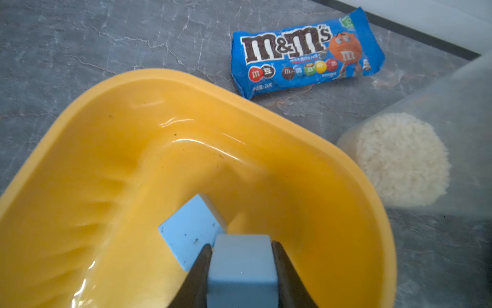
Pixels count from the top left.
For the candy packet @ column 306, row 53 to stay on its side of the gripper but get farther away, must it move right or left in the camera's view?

right

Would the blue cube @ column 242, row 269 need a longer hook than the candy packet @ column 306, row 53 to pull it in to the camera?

no

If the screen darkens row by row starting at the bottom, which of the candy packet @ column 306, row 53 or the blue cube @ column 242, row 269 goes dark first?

the blue cube

